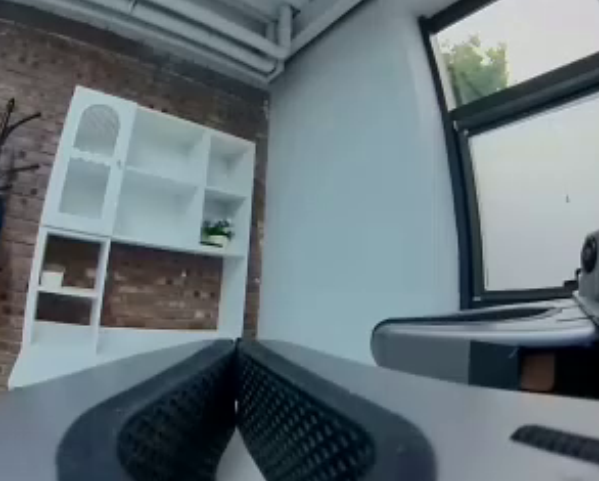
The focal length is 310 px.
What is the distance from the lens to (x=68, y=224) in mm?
1052

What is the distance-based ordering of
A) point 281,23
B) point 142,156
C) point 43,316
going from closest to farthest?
1. point 43,316
2. point 142,156
3. point 281,23

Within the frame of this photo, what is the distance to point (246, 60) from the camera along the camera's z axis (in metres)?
1.824

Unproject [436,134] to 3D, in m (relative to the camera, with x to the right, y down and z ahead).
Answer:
(0.671, -0.485, 1.420)

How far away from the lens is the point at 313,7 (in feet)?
5.725

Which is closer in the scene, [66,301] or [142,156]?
[66,301]

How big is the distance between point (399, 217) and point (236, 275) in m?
0.904

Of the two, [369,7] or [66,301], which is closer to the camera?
[66,301]

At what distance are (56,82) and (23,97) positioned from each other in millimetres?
207

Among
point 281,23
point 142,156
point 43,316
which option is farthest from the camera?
point 281,23

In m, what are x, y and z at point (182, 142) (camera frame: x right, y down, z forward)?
(-0.664, -0.563, 1.639)

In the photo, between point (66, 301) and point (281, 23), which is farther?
point (281, 23)

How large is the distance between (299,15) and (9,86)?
1.927 meters

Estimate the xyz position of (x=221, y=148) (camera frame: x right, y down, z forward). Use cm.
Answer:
(-44.2, -53.1, 170.0)

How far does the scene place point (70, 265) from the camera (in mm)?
1292

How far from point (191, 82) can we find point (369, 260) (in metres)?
1.594

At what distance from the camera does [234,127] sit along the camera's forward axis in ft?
6.686

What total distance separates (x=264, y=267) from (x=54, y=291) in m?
1.298

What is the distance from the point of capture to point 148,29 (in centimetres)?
146.8

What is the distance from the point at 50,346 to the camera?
1024 mm

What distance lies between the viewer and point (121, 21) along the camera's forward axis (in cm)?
135.5

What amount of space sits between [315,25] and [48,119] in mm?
1749

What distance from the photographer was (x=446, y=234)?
4.440 ft
